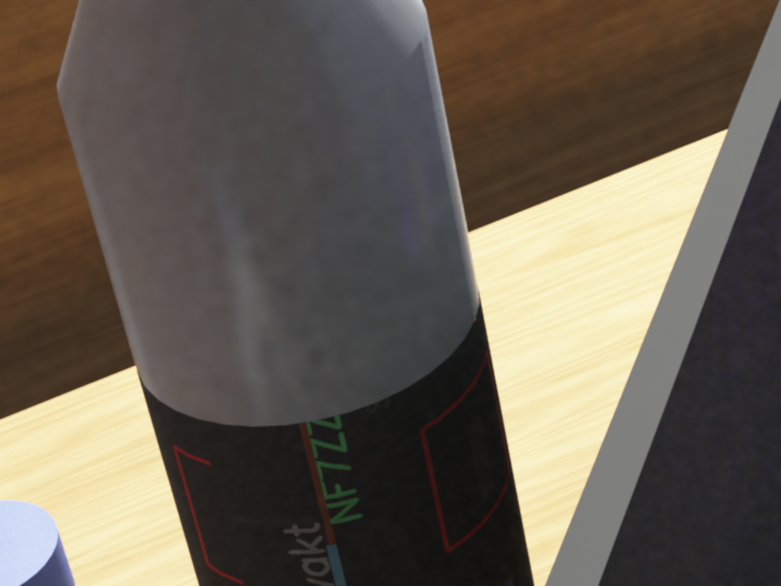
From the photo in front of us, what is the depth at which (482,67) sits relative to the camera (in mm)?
945

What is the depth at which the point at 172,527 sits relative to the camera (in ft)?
2.56

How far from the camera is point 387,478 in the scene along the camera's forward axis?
1.826 feet

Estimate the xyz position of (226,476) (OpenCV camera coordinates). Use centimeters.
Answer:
(-4.0, 4.4, 55.9)

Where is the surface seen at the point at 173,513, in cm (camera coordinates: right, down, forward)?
(-7.4, 7.5, 78.6)

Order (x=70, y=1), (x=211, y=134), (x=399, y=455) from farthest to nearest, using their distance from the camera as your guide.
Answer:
(x=70, y=1)
(x=399, y=455)
(x=211, y=134)

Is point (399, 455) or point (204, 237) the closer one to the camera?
point (204, 237)

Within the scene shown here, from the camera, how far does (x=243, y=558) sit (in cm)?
57.4

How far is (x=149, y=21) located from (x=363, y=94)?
0.05m

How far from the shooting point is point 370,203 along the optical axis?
1.711 ft

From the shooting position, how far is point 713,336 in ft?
1.77

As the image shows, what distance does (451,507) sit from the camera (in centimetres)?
57.2

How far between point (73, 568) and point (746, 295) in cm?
29.2

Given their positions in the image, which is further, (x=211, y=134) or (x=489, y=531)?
(x=489, y=531)

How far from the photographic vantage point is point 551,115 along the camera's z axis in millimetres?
970

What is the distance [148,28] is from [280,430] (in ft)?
0.34

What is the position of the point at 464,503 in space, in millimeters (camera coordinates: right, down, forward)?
(19, 52, 575)

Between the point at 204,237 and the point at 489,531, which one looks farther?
the point at 489,531

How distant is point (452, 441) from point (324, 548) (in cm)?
4.1

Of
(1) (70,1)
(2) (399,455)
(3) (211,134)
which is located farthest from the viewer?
(1) (70,1)

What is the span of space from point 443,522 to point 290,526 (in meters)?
0.04

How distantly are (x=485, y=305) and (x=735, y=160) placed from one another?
0.29m

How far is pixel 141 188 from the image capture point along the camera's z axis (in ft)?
1.70
